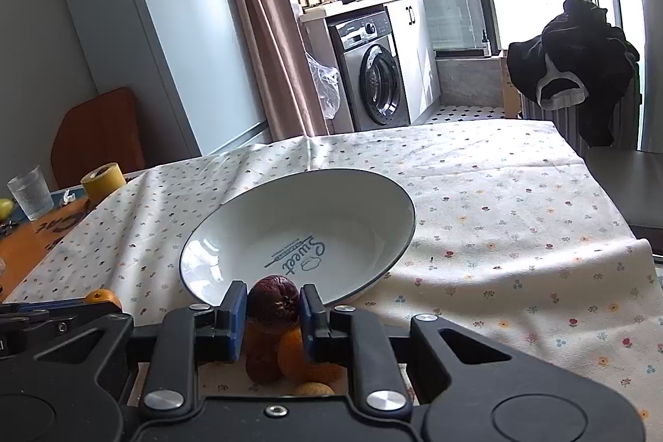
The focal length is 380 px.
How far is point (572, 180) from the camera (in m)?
0.30
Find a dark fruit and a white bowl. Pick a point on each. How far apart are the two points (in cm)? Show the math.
Dark fruit: at (274, 297), depth ≈ 13.3 cm
White bowl: at (334, 228), depth ≈ 35.5 cm
Difference across the image ≈ 5.6 cm
Depth difference = 35.5 − 13.3 = 22.2 cm
Straight-line distance = √(difference across the image² + depth difference²) = √(5.6² + 22.2²) = 22.9 cm
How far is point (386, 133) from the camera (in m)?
0.54
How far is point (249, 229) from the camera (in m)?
0.38
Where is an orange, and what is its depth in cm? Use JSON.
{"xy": [291, 361], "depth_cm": 21.4}
